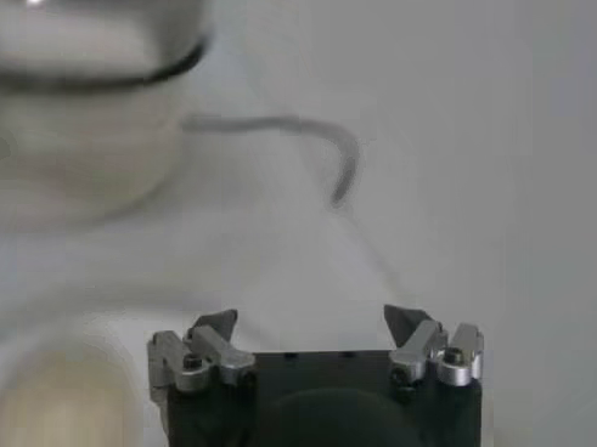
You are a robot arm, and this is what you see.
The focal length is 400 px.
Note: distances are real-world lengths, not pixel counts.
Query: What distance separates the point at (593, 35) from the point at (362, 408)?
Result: Around 50.0 cm.
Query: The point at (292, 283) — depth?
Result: I'd say 41.4 cm.
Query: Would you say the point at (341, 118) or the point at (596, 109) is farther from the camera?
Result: The point at (341, 118) is the more distant one.
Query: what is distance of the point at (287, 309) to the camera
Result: 39.0 cm.
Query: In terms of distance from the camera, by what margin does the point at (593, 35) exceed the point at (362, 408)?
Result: Just about 30.4 cm.
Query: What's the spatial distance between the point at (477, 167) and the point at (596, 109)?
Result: Somewhere around 13.3 cm.
